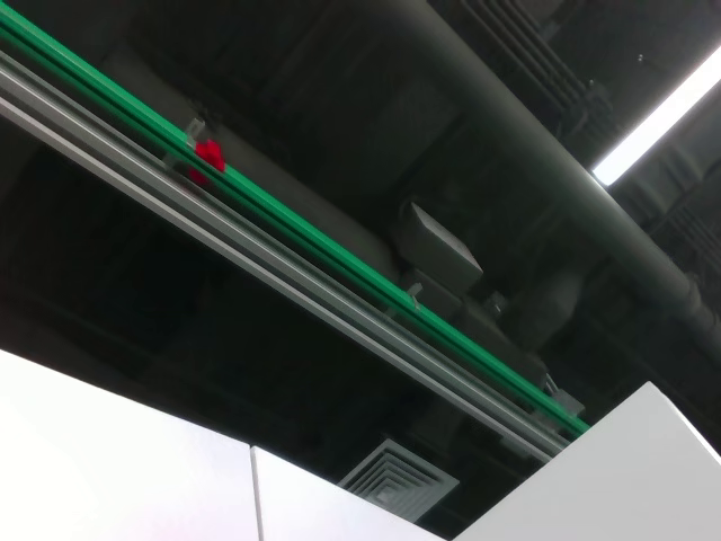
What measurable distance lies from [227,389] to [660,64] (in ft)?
8.033

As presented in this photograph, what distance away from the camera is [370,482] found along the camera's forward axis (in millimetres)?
3199

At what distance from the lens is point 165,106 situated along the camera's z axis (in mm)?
2204

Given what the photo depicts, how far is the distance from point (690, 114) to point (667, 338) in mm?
1641

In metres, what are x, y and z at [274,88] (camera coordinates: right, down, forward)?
(-0.316, -0.745, 2.751)

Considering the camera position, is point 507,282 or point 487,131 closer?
point 487,131

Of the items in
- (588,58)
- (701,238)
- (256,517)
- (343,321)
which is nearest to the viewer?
(256,517)

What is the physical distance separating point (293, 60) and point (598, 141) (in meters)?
1.296

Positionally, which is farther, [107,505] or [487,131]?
[487,131]

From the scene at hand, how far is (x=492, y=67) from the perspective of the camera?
273.2 centimetres

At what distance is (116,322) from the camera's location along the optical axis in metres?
2.752

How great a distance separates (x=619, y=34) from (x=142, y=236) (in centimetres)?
223.2

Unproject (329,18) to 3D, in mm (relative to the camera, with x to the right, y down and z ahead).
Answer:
(-92, -984, 2649)

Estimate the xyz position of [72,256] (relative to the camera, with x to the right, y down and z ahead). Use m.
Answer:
(-1.035, -0.068, 2.549)

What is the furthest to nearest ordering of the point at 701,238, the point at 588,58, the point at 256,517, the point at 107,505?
the point at 701,238 > the point at 588,58 > the point at 256,517 > the point at 107,505

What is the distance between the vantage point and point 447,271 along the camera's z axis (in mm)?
2748

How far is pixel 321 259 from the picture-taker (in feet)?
7.620

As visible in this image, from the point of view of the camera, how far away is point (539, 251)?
10.800ft

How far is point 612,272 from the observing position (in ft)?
12.423

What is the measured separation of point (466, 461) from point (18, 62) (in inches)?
99.17

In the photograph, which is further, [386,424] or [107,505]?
[386,424]

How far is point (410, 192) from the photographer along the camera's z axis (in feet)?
9.539

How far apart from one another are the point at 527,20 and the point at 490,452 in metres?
1.954
